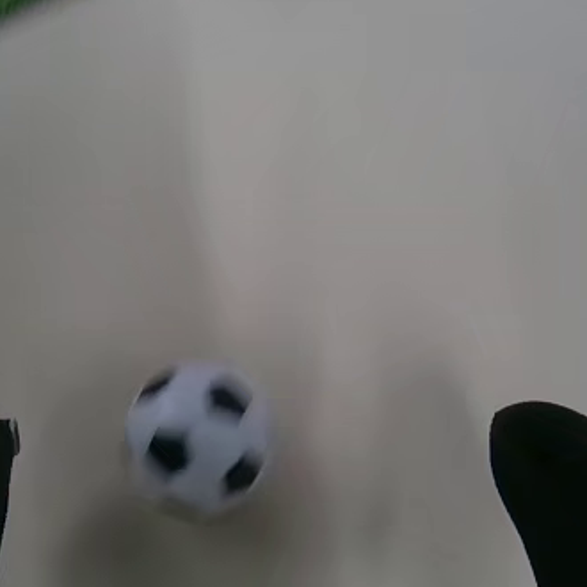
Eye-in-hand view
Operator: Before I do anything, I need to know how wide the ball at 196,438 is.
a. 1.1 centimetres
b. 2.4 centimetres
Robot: b.
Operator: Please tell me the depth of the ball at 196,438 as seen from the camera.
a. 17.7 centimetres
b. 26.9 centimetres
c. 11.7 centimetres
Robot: c.
